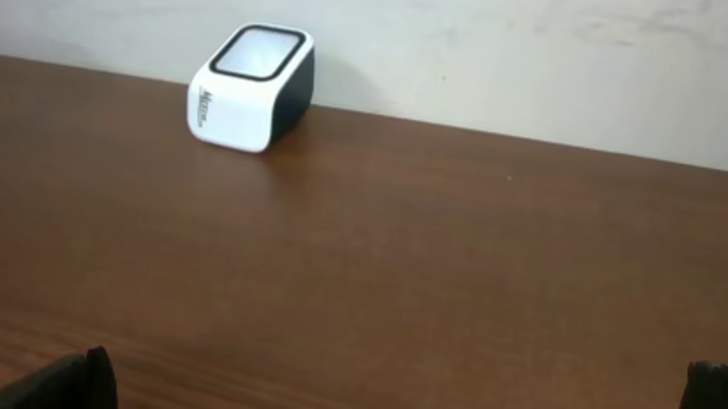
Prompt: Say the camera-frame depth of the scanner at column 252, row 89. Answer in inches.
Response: 20.5 inches

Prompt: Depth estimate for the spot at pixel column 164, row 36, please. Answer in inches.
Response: 26.2 inches

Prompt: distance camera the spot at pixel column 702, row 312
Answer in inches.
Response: 15.0 inches

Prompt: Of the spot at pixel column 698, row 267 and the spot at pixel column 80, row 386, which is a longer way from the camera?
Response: The spot at pixel column 698, row 267

